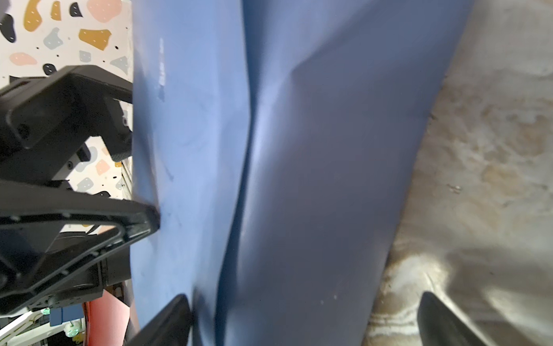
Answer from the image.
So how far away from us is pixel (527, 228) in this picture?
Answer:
That's 75 mm.
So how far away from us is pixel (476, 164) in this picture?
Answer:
That's 85 mm.
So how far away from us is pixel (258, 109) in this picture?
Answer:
That's 57 mm.
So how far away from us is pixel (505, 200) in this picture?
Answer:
That's 79 mm.
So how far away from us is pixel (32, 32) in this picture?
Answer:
That's 543 mm.
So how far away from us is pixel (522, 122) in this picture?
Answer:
That's 73 mm.
